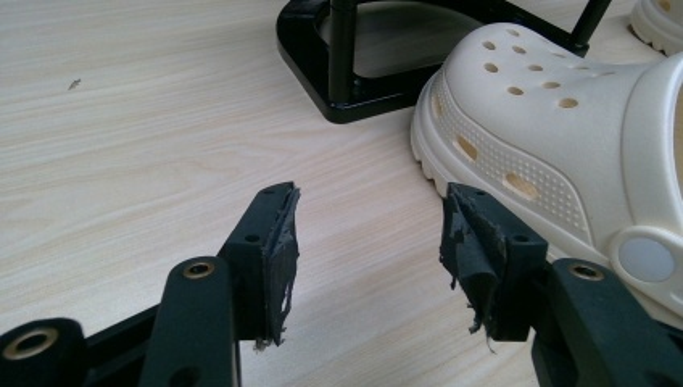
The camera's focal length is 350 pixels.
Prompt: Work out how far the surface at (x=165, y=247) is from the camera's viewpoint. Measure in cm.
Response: 18.3

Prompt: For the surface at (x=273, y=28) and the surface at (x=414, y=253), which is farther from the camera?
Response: surface at (x=273, y=28)

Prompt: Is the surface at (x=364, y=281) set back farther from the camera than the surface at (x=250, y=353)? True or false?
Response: true

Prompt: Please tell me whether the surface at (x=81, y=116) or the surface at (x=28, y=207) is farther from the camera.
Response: surface at (x=81, y=116)

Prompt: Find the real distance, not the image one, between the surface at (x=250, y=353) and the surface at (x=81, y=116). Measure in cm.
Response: 22.0

